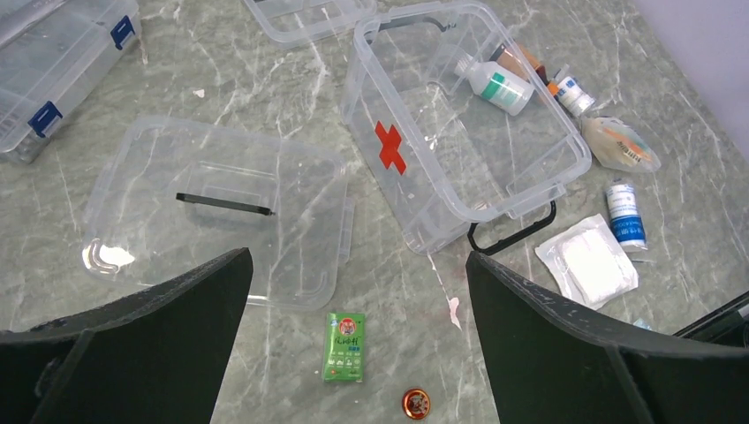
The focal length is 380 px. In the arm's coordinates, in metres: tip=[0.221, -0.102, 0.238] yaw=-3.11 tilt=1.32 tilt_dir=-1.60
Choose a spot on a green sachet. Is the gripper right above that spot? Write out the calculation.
Green sachet: at (344, 346)
Spot straight below the gripper: (304, 332)
Offset right in the image ≈ 0.036 m
Offset up in the image ≈ -0.013 m
Image right, in the arm's axes = (cos(yaw), sin(yaw)) = (cos(-3.11), sin(-3.11)) = (-1.000, -0.032)
Image up, in the arm's axes = (-sin(yaw), cos(yaw)) = (0.032, -1.000)
Move = offset right × image right + offset up × image up = 0.036 × (-1.000, -0.032) + (-0.013) × (0.032, -1.000) = (-0.036, 0.012) m
New position = tip + move = (0.221, -0.102) + (-0.036, 0.012) = (0.185, -0.090) m
Length of the move = √((-0.036)² + 0.012²) = 0.038 m
Lined up (within 0.02 m)? 0.038 ≥ 0.02, so no
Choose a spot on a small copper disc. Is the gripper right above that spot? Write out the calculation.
Small copper disc: at (416, 403)
Spot straight below the gripper: (304, 332)
Offset right in the image ≈ 0.107 m
Offset up in the image ≈ -0.058 m
Image right, in the arm's axes = (cos(yaw), sin(yaw)) = (cos(-3.11), sin(-3.11)) = (-1.000, -0.032)
Image up, in the arm's axes = (-sin(yaw), cos(yaw)) = (0.032, -1.000)
Move = offset right × image right + offset up × image up = 0.107 × (-1.000, -0.032) + (-0.058) × (0.032, -1.000) = (-0.109, 0.055) m
New position = tip + move = (0.221, -0.102) + (-0.109, 0.055) = (0.112, -0.047) m
Length of the move = √((-0.109)² + 0.055²) = 0.122 m
Lined up (within 0.02 m)? 0.122 ≥ 0.02, so no
